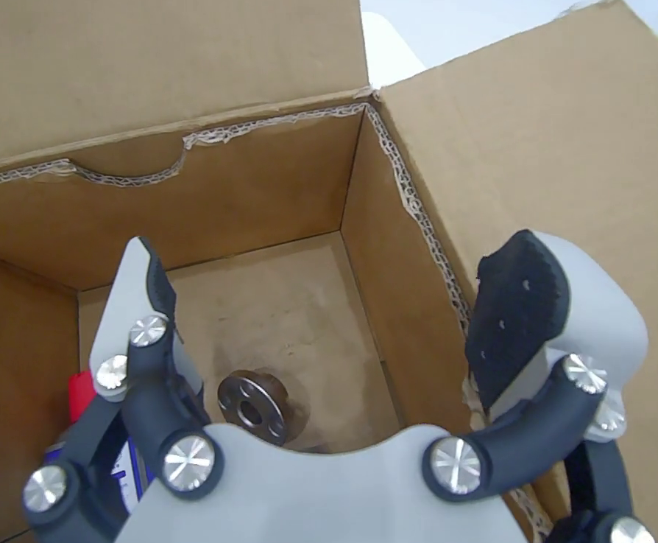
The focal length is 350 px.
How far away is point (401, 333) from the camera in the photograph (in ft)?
0.689

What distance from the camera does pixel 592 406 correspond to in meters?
0.066

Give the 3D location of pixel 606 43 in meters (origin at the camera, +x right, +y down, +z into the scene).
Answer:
(0.120, -0.097, 0.132)

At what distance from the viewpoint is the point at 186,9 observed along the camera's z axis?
0.130 m

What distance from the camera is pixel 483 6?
135.4 cm

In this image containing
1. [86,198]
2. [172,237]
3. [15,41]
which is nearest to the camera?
[15,41]

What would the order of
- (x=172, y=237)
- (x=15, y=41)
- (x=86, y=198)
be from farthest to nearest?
(x=172, y=237) → (x=86, y=198) → (x=15, y=41)

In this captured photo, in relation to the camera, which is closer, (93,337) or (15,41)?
(15,41)

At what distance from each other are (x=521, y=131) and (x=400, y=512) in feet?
0.459

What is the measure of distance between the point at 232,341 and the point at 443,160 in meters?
0.205

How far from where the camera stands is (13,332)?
206mm

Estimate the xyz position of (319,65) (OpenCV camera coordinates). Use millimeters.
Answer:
(-6, -92, 149)

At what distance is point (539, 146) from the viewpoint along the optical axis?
133 mm

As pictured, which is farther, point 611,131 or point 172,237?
point 172,237

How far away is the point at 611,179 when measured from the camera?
12.4 cm

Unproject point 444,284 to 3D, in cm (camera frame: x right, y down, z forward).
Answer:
(4.3, 0.5, 13.8)

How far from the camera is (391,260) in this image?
189 millimetres

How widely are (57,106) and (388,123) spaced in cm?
14.0

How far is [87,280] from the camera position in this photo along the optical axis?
0.858 feet

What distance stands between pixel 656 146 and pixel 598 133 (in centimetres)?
2.1

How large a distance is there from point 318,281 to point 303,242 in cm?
3.5

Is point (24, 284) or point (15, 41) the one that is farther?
point (24, 284)

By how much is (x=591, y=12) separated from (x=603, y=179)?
84mm
